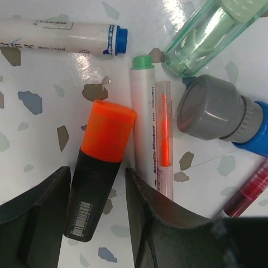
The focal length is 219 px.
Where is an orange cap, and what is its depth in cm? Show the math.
Pixel: (108, 131)
Opposite edges: (98, 159), (116, 104)
Size in pixels = √((116 − 98)² + (159 − 104)²) = 58 px
True size ≈ 3.4 cm
Distance from the camera = focal length × true size / size in pixels = 219 × 3.4 / 58 = 12.8 cm
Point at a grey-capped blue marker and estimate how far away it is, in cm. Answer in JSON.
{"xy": [223, 117], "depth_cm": 10.4}
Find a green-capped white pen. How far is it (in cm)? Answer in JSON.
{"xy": [142, 111], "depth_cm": 12.7}
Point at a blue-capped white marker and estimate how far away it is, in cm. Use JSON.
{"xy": [28, 34], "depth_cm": 11.4}
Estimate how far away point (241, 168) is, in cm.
14.3
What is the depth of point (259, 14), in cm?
10.6
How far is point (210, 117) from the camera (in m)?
0.104
